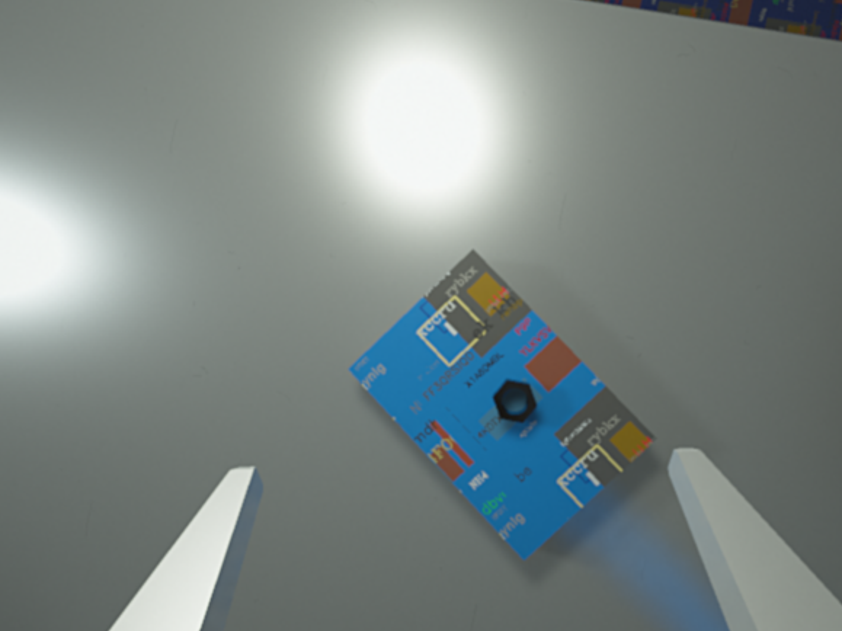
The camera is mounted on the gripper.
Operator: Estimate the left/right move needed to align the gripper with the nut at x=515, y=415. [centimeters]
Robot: From here, 4.3 centimeters right.
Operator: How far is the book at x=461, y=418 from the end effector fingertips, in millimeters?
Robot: Something like 251 millimeters.
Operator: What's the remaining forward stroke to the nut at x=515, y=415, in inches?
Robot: 6.5 inches along the approach axis.
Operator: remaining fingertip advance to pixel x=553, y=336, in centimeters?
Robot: Around 20.4 centimeters forward.
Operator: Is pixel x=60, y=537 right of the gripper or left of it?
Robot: Left.
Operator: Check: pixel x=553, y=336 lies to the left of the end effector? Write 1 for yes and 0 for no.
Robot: 0
